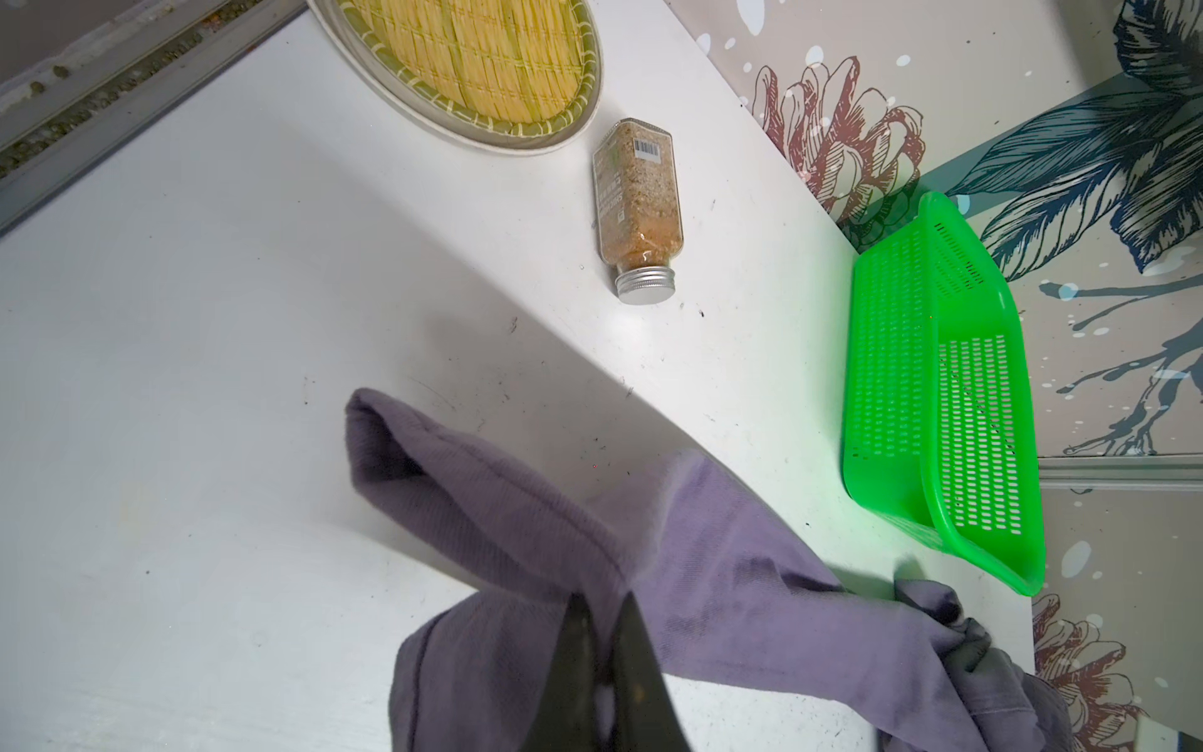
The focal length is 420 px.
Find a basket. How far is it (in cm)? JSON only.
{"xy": [971, 465], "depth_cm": 52.3}
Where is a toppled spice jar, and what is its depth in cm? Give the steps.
Position in the image: (641, 236)
Edges: (597, 215), (679, 207)
Size in the image = sqrt((679 - 597)^2 + (215 - 207)^2) = 82 px
Physical size ≈ 5.9 cm
Depth = focal length * physical size / size in the image = 420 * 5.9 / 82 = 30.2 cm
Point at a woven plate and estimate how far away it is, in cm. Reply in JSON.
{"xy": [457, 40], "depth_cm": 27.2}
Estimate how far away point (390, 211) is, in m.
0.244
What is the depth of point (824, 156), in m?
0.523
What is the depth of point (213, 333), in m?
0.192
